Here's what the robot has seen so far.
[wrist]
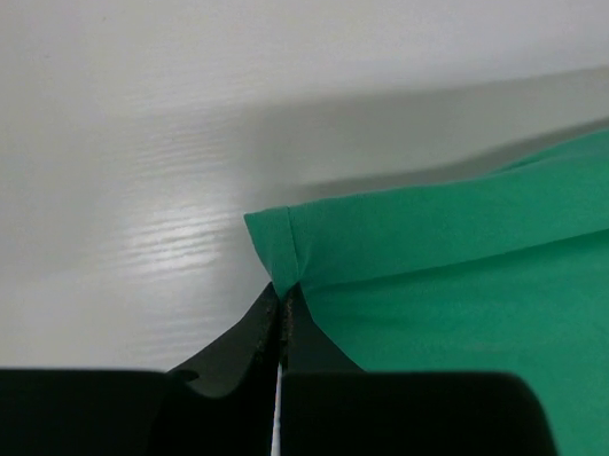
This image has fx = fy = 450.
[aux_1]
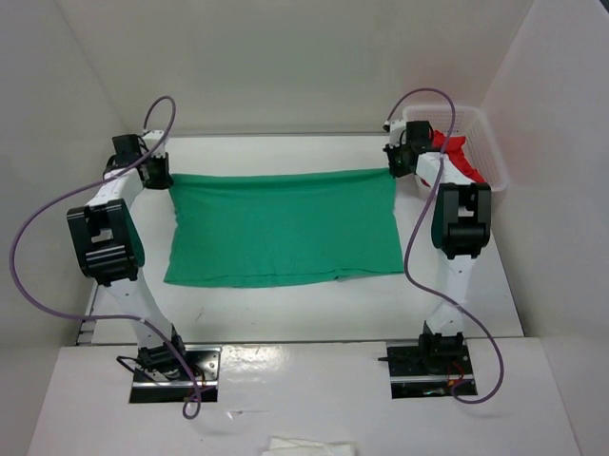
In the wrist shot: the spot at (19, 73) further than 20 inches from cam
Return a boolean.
false
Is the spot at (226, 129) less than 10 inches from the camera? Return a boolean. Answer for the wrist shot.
true
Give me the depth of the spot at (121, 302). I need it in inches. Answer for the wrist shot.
8.6 inches
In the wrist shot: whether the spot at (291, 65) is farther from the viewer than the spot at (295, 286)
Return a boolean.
true
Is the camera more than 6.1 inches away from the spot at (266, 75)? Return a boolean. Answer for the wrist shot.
true
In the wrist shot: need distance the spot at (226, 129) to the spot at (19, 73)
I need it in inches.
3.9 inches
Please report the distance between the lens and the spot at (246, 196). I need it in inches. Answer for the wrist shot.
8.6 inches
